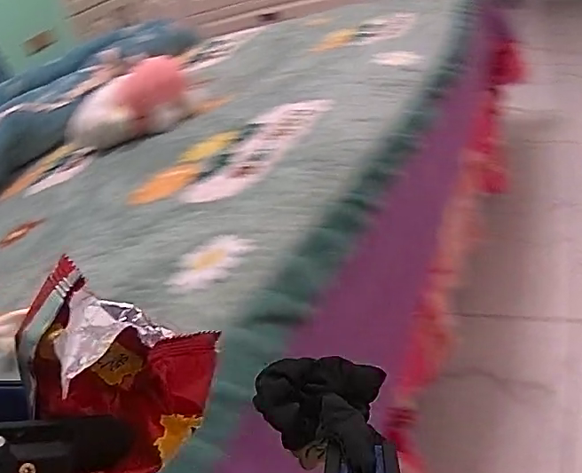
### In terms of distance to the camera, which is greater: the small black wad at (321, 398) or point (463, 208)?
Point (463, 208).

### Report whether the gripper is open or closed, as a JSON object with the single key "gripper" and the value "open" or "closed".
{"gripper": "open"}

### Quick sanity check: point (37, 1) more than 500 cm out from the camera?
No.

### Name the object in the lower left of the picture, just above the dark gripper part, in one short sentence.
It is a crumpled, torn-open red wrapper with a silvery inside.

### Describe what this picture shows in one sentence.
A gripper's view beside a bed with a teal flowered cover shows a torn red wrapper and a bunched black cloth-like item in the foreground, a blurry pink and white soft object further back, and a pale tiled floor on the right.

